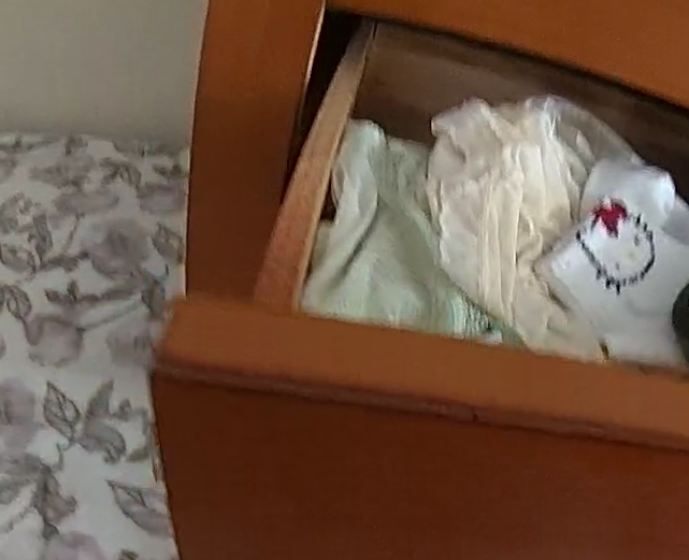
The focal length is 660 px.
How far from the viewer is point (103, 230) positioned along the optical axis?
57.5cm

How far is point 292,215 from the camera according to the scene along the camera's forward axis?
0.639 ft

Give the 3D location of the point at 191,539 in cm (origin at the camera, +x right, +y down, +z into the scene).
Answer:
(-3.5, 5.3, 13.3)

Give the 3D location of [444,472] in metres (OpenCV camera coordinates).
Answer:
(0.018, 0.035, 0.115)

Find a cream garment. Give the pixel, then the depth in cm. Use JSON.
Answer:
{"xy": [503, 191], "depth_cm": 24.4}

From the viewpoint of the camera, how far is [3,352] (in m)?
0.45

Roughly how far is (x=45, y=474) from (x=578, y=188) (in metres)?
0.35

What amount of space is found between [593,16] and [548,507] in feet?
0.70

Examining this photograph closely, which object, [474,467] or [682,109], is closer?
[474,467]

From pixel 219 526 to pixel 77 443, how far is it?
1.033ft

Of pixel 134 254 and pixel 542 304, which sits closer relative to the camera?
pixel 542 304

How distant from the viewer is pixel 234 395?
0.348 feet

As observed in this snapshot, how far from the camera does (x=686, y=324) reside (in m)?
0.23

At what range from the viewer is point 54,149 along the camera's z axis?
68.0 cm

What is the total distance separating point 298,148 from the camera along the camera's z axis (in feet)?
1.00

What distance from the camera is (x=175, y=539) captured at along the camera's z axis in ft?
0.44

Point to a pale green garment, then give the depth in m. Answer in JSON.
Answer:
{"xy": [374, 245], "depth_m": 0.239}

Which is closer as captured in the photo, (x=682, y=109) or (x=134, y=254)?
(x=682, y=109)

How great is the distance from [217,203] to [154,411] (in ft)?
0.70
